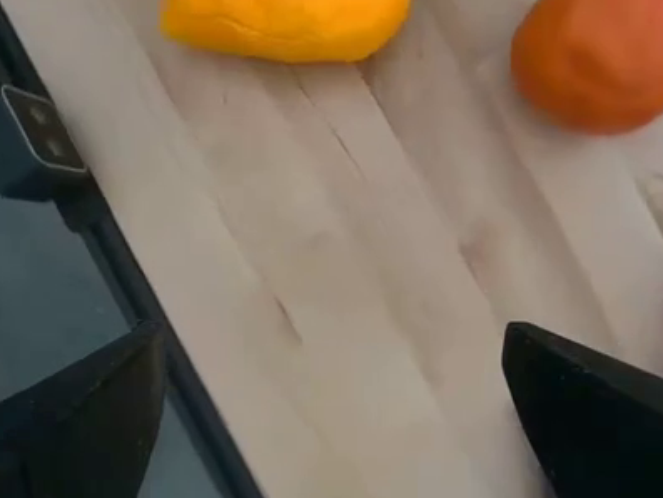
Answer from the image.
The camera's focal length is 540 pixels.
What depth does the camera see pixel (408, 246) at?
[A] 8.6 cm
[B] 28.2 cm
[C] 51.1 cm
[D] 15.6 cm
B
closer to camera: pixel (565, 55) or pixel (177, 161)?
[A] pixel (177, 161)
[B] pixel (565, 55)
B
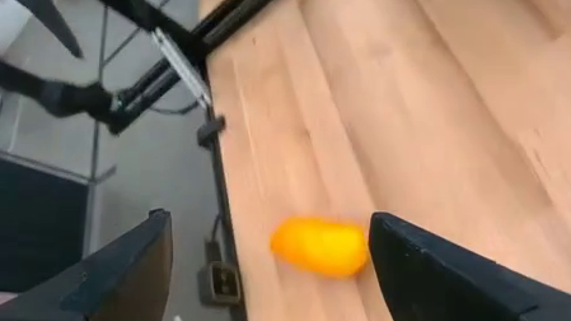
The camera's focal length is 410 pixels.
What depth does the camera see pixel (148, 125) at?
[A] 140.1 cm
[B] 254.0 cm
B
closer to camera: pixel (117, 78) or pixel (13, 252)?
[A] pixel (117, 78)
[B] pixel (13, 252)
B
